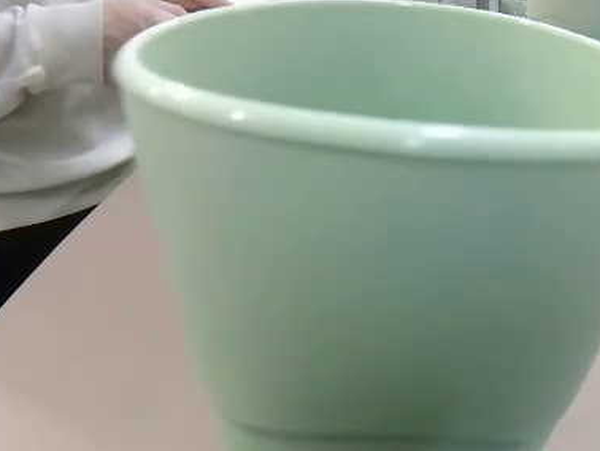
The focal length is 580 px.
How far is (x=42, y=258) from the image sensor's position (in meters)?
0.554

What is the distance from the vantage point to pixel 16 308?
282 millimetres

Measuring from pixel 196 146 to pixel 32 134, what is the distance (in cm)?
49.8

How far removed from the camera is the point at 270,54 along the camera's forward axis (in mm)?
107

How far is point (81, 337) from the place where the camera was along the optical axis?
0.263 m

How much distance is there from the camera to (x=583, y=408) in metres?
0.220

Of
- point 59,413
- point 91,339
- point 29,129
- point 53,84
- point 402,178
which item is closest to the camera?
point 402,178

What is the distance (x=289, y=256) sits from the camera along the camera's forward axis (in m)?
0.060

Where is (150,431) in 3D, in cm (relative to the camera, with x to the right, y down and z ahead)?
(-6.1, 8.0, 21.5)

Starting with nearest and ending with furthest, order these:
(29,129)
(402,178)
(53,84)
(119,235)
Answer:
(402,178) < (119,235) < (53,84) < (29,129)

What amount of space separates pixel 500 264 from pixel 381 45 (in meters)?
0.067

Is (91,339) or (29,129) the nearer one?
(91,339)

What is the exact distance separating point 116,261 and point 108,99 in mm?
285

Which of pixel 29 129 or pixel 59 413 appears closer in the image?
pixel 59 413

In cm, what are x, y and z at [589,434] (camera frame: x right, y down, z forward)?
(11.9, 8.5, 20.7)

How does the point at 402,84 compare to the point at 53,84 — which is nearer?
the point at 402,84

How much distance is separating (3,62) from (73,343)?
26.4 cm

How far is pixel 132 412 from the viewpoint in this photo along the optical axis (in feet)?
0.733

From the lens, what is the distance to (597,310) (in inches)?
2.55

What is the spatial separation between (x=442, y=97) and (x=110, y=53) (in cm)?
39.6

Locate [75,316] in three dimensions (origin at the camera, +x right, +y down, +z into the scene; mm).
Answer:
(-115, 44, 276)

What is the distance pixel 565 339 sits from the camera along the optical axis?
6.5 centimetres
